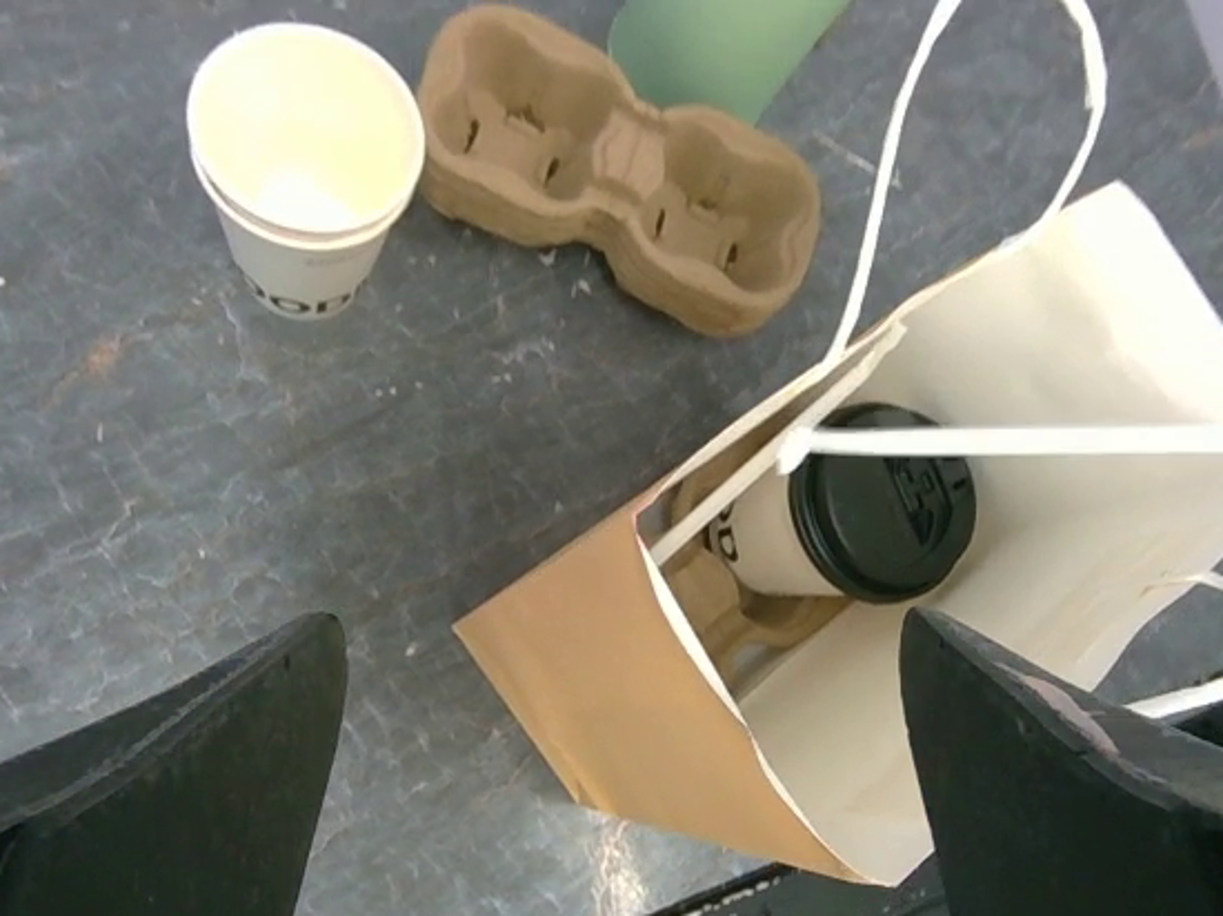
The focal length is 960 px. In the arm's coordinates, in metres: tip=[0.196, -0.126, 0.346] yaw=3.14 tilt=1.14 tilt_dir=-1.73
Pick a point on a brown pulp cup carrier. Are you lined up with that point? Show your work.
Brown pulp cup carrier: pixel (565, 165)
Spot straight below the gripper: (398, 711)
Error right in the picture ≈ 0.069 m
Error up in the picture ≈ 0.279 m
Picture right, in the arm's axes = (cos(yaw), sin(yaw)) = (cos(3.14), sin(3.14)) = (-1.000, 0.002)
Picture up, in the arm's axes = (-sin(yaw), cos(yaw)) = (-0.002, -1.000)
Move = error right × picture right + error up × picture up = 0.069 × (-1.000, 0.002) + 0.279 × (-0.002, -1.000) = (-0.070, -0.279) m
Target = tip + move = (0.196, -0.126) + (-0.070, -0.279) = (0.126, -0.405) m
Length of the move = √((-0.070)² + (-0.279)²) = 0.288 m
Lined up (within 0.02 m)? 0.288 ≥ 0.02, so no
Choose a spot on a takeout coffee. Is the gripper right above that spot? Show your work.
Takeout coffee: pixel (854, 528)
Spot straight below the gripper: (398, 711)
Error right in the picture ≈ 0.173 m
Error up in the picture ≈ 0.072 m
Picture right, in the arm's axes = (cos(yaw), sin(yaw)) = (cos(3.14), sin(3.14)) = (-1.000, 0.002)
Picture up, in the arm's axes = (-sin(yaw), cos(yaw)) = (-0.002, -1.000)
Move = error right × picture right + error up × picture up = 0.173 × (-1.000, 0.002) + 0.072 × (-0.002, -1.000) = (-0.173, -0.072) m
Target = tip + move = (0.196, -0.126) + (-0.173, -0.072) = (0.023, -0.198) m
Length of the move = √((-0.173)² + (-0.072)²) = 0.187 m
Lined up (within 0.02 m)? 0.187 ≥ 0.02, so no
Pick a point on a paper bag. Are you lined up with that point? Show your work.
Paper bag: pixel (1070, 334)
Spot straight below the gripper: (398, 711)
Error right in the picture ≈ 0.212 m
Error up in the picture ≈ 0.127 m
Picture right, in the arm's axes = (cos(yaw), sin(yaw)) = (cos(3.14), sin(3.14)) = (-1.000, 0.002)
Picture up, in the arm's axes = (-sin(yaw), cos(yaw)) = (-0.002, -1.000)
Move = error right × picture right + error up × picture up = 0.212 × (-1.000, 0.002) + 0.127 × (-0.002, -1.000) = (-0.212, -0.127) m
Target = tip + move = (0.196, -0.126) + (-0.212, -0.127) = (-0.016, -0.253) m
Length of the move = √((-0.212)² + (-0.127)²) = 0.247 m
Lined up (within 0.02 m)? 0.247 ≥ 0.02, so no
